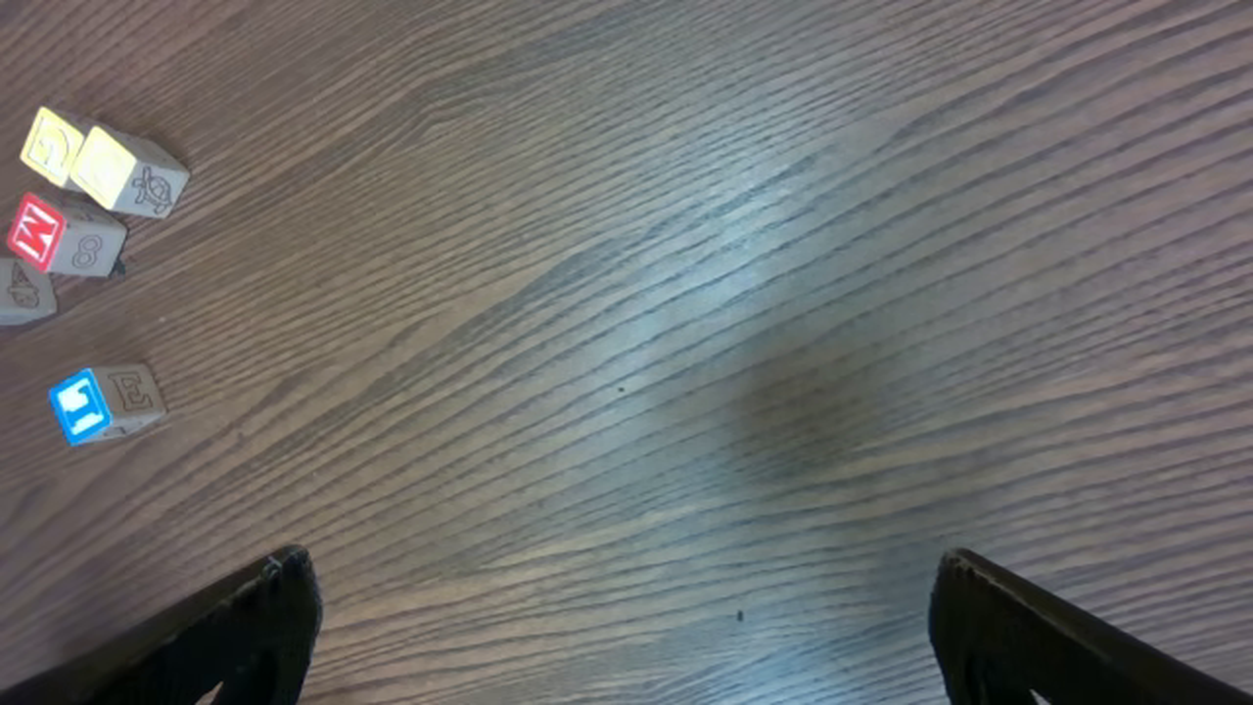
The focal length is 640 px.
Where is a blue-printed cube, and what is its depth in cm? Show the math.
Location: (106, 402)
Edge pixels: (95, 368), (117, 435)
Size in the image = sqrt((117 - 95)^2 + (435 - 368)^2) = 71 px
Real size: about 3.5 cm
Distance = focal length * real size / size in the image = 640 * 3.5 / 71 = 31.5 cm
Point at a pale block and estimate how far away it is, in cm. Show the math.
Location: (59, 128)
Edge pixels: (48, 178), (65, 111)
Size in the image = sqrt((65 - 48)^2 + (178 - 111)^2) = 69 px
Real size: about 3.3 cm
Distance = focal length * real size / size in the image = 640 * 3.3 / 69 = 30.6 cm
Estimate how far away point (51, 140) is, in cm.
30.4
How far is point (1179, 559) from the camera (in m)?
0.24
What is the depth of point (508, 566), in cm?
29.9
